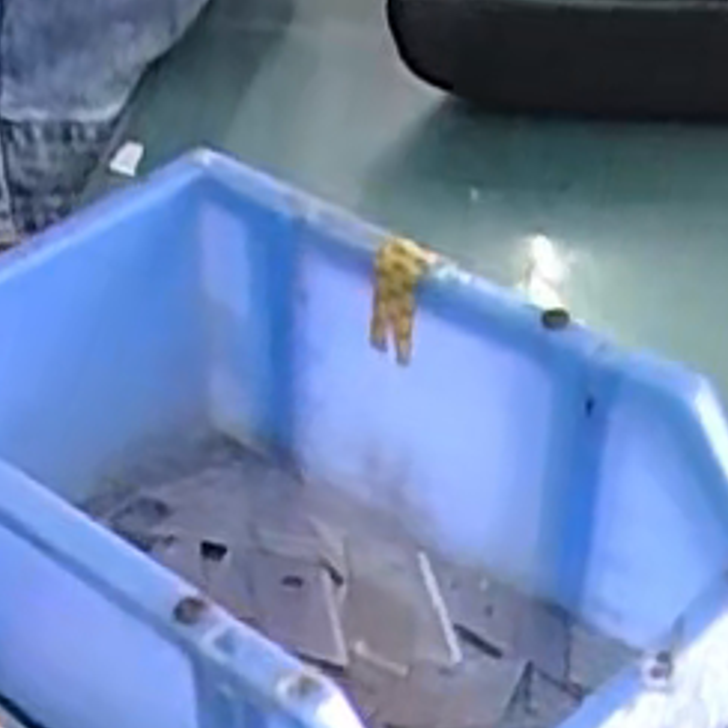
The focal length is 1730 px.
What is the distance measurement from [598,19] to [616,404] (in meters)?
0.236

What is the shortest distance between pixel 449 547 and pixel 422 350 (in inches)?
2.15

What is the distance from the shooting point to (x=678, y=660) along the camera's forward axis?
32.6 cm

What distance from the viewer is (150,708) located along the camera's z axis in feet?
1.074

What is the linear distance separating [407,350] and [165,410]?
8.7cm

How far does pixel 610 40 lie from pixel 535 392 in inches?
8.77

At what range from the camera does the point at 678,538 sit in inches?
14.15

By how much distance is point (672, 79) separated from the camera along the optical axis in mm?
567

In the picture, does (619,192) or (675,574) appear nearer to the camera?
(675,574)

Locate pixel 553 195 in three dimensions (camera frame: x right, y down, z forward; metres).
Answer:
(0.065, -0.057, 0.596)

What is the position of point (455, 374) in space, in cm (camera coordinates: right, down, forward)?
(2.0, 0.2, 38.4)

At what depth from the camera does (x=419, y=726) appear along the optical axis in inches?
14.32

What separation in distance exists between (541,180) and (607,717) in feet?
1.021

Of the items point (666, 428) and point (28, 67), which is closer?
point (666, 428)

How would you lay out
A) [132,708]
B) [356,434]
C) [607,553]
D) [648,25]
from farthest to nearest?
[648,25] > [356,434] > [607,553] > [132,708]

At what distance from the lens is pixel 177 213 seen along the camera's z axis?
1.381 feet

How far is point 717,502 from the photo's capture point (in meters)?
0.348

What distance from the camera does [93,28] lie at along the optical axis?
1.964ft

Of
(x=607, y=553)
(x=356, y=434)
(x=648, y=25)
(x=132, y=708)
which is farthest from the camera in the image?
(x=648, y=25)

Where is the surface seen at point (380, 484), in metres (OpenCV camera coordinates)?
(0.004, 0.030, 0.422)

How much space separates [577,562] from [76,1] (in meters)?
0.296

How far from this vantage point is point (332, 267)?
1.302 ft

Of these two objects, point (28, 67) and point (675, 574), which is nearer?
point (675, 574)
